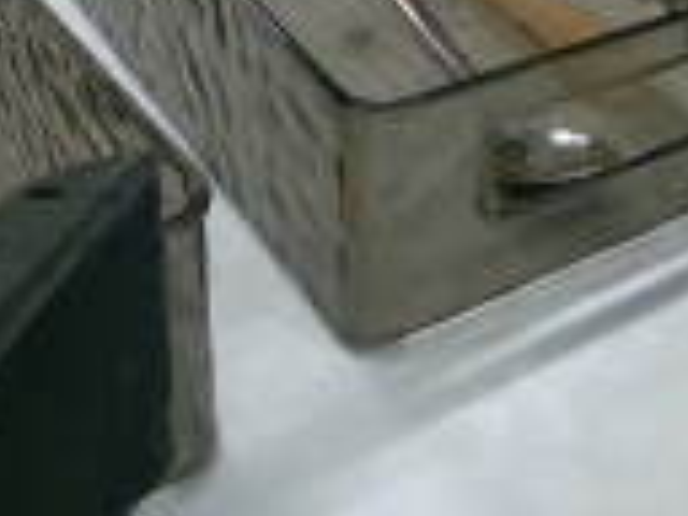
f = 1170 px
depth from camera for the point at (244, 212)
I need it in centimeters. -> 33.2 cm.
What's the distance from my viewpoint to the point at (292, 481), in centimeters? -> 27.0 cm.
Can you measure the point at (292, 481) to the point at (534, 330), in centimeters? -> 7.5 cm.
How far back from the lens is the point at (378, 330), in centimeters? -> 29.4 cm.
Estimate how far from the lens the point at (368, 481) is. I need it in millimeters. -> 270 mm.
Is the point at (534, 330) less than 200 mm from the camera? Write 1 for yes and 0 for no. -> 0
